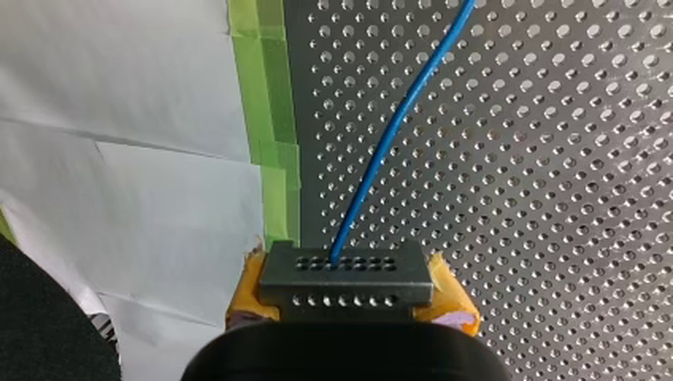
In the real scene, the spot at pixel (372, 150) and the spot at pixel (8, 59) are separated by 398 mm, point to point.
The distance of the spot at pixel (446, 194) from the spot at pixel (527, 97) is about 105 mm.
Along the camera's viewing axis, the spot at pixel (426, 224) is 450 mm out.
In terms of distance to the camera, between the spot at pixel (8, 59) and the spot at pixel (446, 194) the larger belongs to the spot at pixel (8, 59).
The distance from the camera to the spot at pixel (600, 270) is 424 mm.
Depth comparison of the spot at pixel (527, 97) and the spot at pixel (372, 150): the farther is the spot at pixel (372, 150).
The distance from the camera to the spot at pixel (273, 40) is 406 mm.
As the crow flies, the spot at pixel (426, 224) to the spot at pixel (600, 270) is 156 mm.
